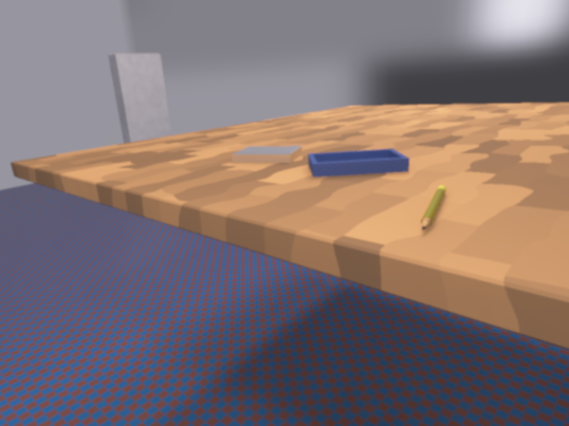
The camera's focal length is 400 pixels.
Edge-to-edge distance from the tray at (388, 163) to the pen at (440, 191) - 3.9 in
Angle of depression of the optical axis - 18 deg
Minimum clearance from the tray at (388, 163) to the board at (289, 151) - 1.4 in
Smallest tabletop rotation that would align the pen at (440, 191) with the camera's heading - 27 deg
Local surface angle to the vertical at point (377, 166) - 1 deg
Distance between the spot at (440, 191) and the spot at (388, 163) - 4.8 in
